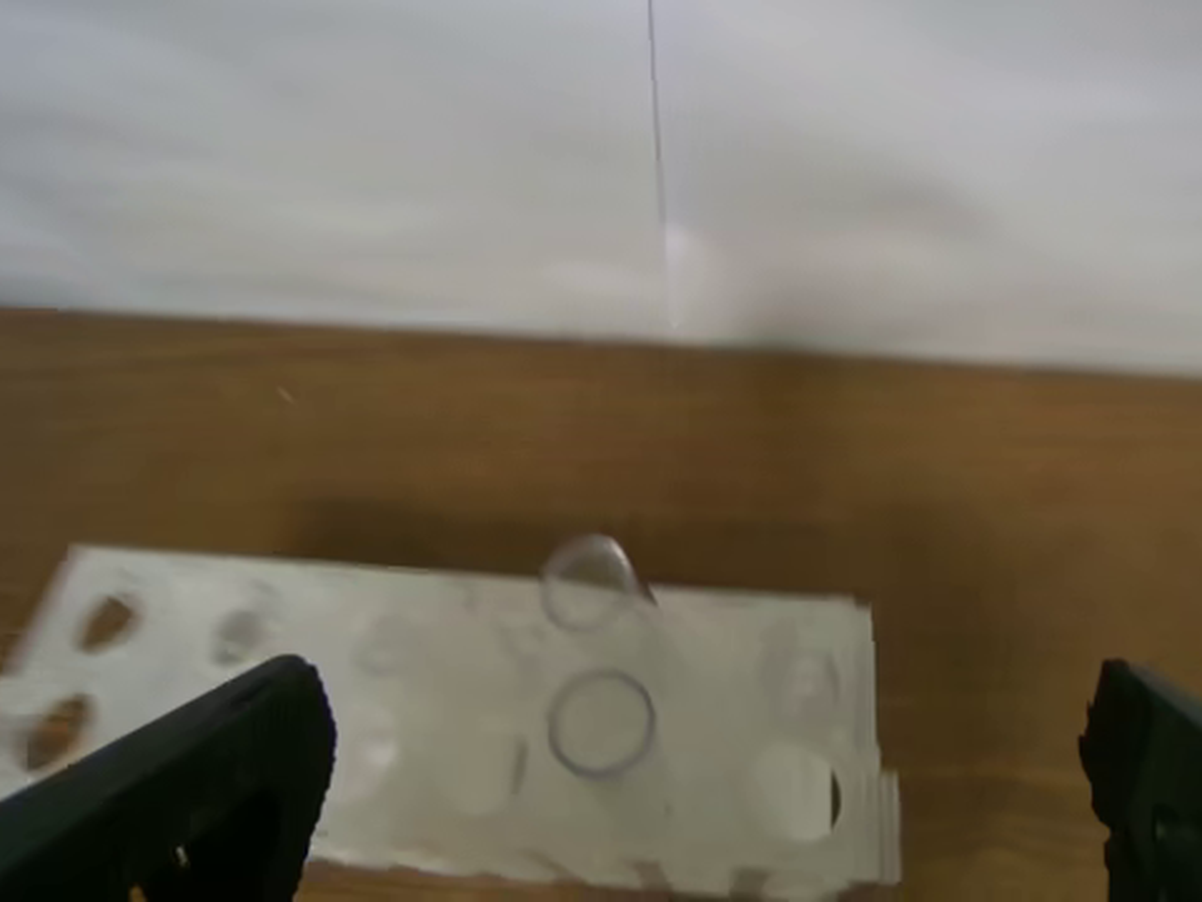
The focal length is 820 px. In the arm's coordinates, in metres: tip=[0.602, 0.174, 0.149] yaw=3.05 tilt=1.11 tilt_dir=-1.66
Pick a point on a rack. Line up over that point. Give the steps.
Rack: pixel (449, 727)
Where the gripper would land: (710, 829)
Offset right in the picture: about -0.053 m
Offset up in the picture: about 0.017 m
Picture right, in the arm's axes = (cos(yaw), sin(yaw)) = (cos(3.05), sin(3.05)) = (-0.996, 0.091)
Picture up, in the arm's axes = (-sin(yaw), cos(yaw)) = (-0.091, -0.996)
Move = offset right * picture right + offset up * picture up = -0.053 * (-0.996, 0.091) + 0.017 * (-0.091, -0.996) = (0.051, -0.022) m
Target = tip + move = (0.602, 0.174) + (0.051, -0.022) = (0.653, 0.152) m
Length of the move = sqrt(0.051^2 + (-0.022)^2) = 0.056 m
Lined up to begin with (within 0.02 m)? 0.056 >= 0.02, so no
